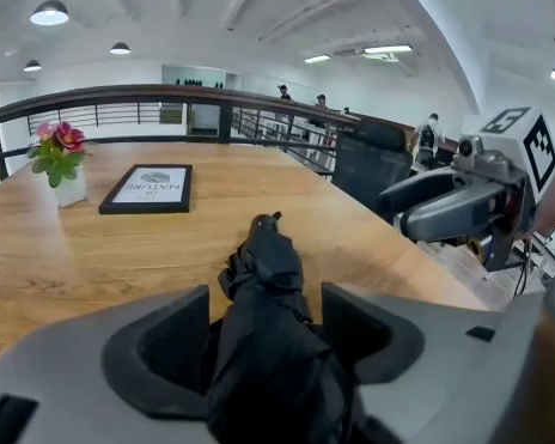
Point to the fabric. (272, 266)
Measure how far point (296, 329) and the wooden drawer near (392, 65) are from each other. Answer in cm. The camera can't see the wooden drawer from here.
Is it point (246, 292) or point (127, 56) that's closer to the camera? When point (246, 292) and point (127, 56) are compared by distance to the camera, the closer is point (246, 292).
